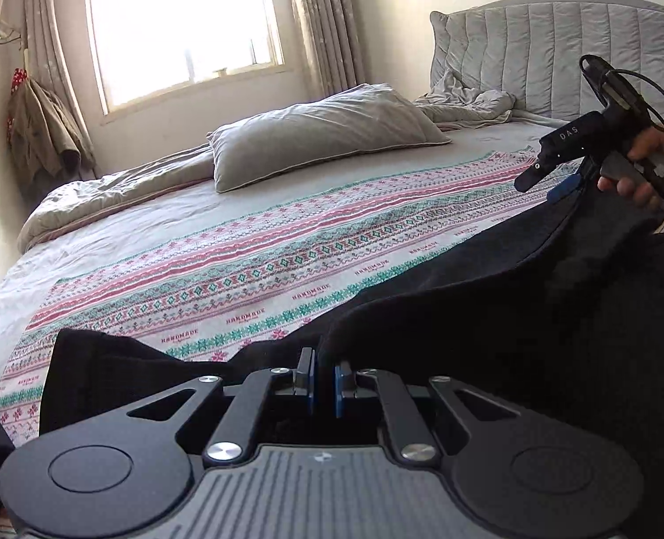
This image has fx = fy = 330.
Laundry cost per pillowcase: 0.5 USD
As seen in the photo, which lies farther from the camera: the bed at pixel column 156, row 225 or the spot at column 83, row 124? the spot at column 83, row 124
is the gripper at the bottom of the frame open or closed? It's nearly closed, with black fabric between its fingertips.
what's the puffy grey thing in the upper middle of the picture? It's a grey pillow lying on the bed.
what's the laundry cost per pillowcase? 0.5 USD
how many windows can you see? There is one window.
